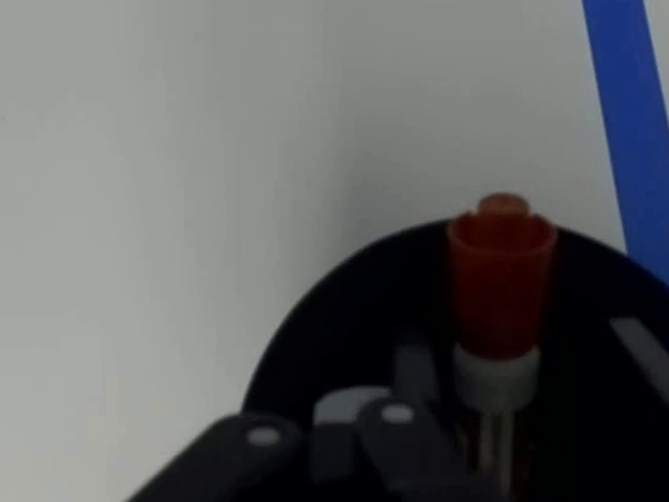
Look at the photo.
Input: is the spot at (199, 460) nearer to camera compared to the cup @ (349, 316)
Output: Yes.
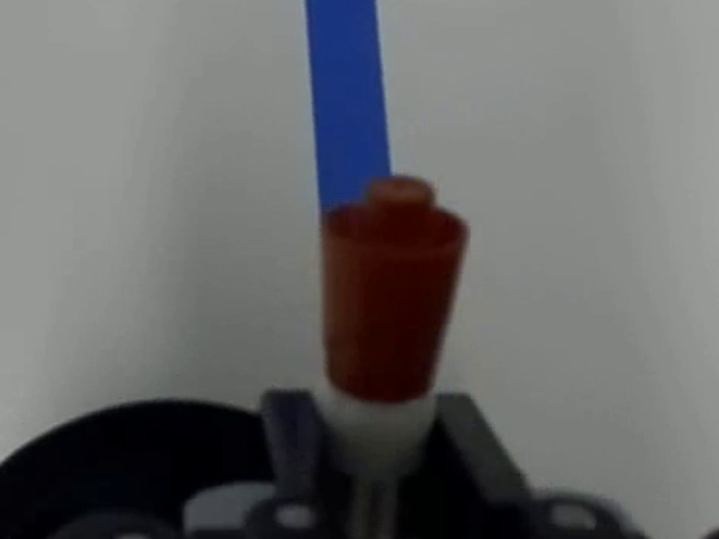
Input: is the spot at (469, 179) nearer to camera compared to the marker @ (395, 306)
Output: No.
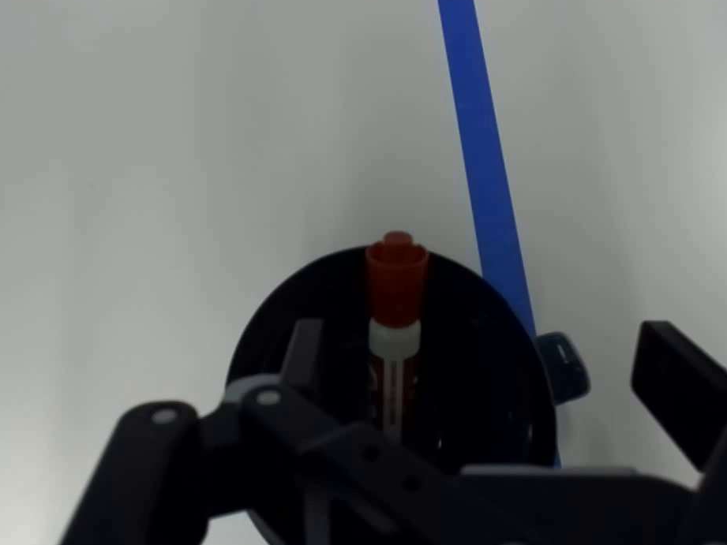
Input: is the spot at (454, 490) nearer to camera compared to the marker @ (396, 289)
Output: Yes.
